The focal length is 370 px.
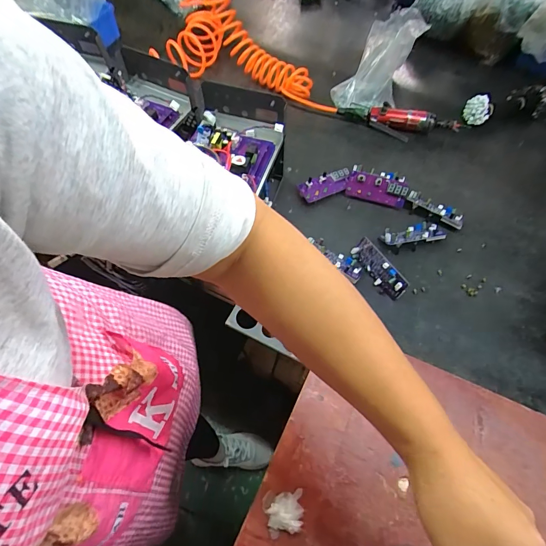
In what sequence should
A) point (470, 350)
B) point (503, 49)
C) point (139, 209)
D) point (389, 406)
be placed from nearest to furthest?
point (139, 209)
point (389, 406)
point (470, 350)
point (503, 49)

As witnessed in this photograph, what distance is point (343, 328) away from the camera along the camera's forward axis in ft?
0.89

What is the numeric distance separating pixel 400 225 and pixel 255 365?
0.67 metres

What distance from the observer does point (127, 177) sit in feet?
0.63

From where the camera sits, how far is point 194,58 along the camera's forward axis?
0.93m

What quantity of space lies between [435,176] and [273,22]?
27.99 inches

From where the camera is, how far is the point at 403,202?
0.71m

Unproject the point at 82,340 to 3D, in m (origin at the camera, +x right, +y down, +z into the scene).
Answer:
(-0.203, 0.072, 0.389)

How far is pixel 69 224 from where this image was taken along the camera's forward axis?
182 mm

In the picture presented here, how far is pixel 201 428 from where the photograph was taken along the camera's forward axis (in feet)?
3.48

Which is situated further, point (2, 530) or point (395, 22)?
point (395, 22)

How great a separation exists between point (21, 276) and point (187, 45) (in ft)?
3.09

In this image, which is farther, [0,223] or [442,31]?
[442,31]

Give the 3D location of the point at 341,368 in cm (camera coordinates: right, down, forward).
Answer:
(5.1, 7.1, 27.3)

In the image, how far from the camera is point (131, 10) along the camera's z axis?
3.527ft

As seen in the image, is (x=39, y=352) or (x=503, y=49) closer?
(x=39, y=352)

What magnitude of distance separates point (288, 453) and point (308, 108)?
2.391ft

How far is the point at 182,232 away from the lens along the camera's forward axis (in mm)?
231

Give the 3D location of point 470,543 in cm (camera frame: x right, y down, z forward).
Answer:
(12.9, 17.7, 23.9)

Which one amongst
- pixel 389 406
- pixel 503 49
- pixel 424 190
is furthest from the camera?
pixel 503 49

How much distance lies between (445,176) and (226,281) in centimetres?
65.2

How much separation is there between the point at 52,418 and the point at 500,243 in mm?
747

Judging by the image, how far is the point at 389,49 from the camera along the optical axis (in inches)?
32.45
